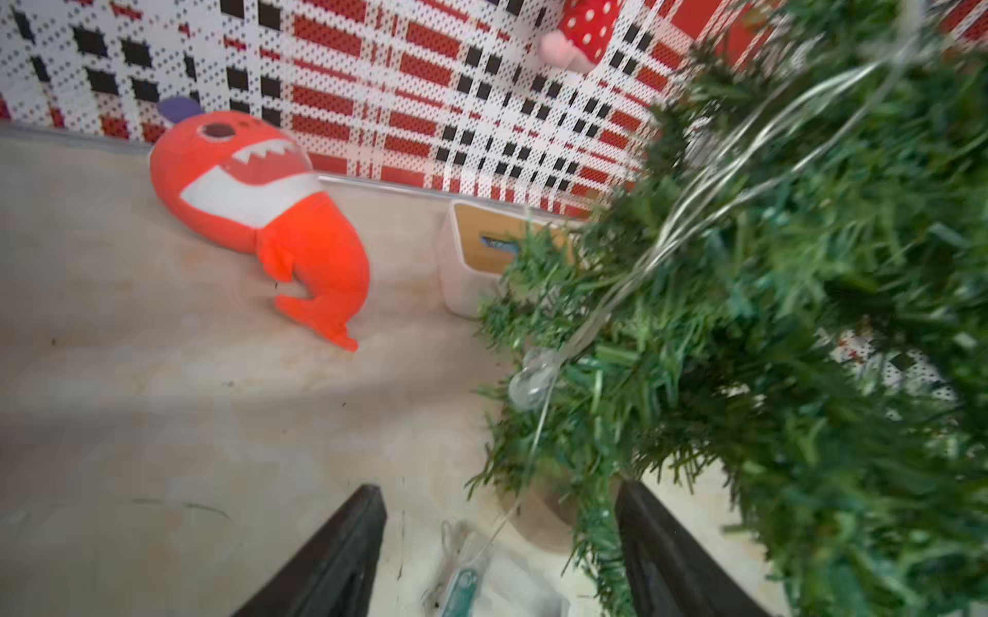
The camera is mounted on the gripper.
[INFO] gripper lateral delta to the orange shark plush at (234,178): left: 19.9cm
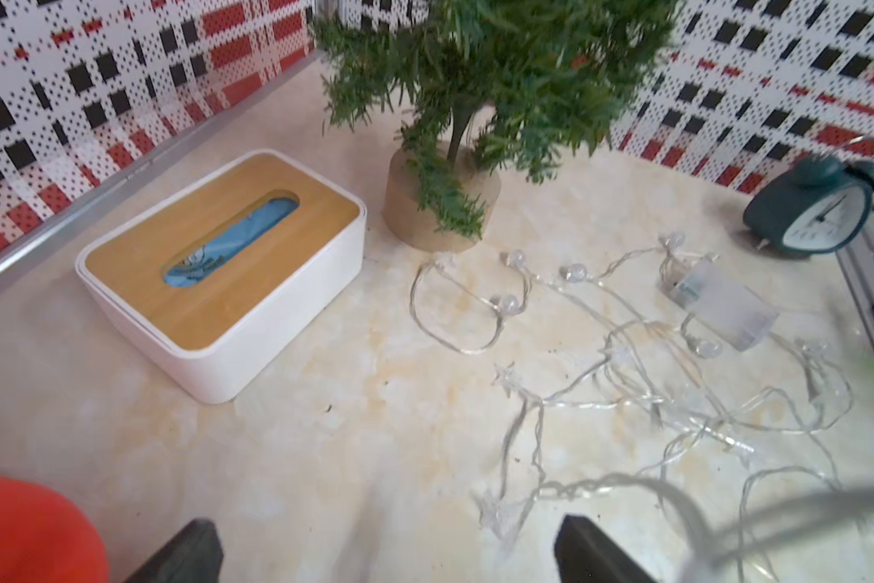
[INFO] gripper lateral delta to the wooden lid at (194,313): left: 11.8cm
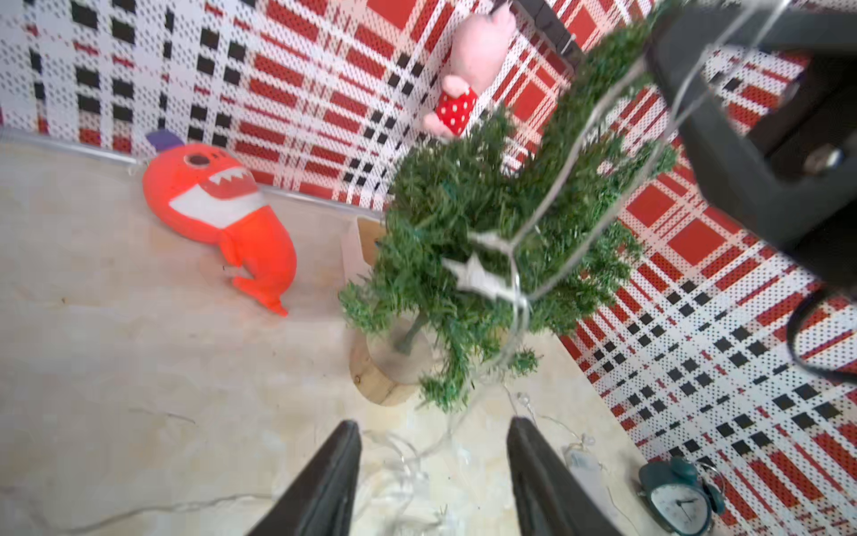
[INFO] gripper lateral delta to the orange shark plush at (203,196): left: 24.8cm
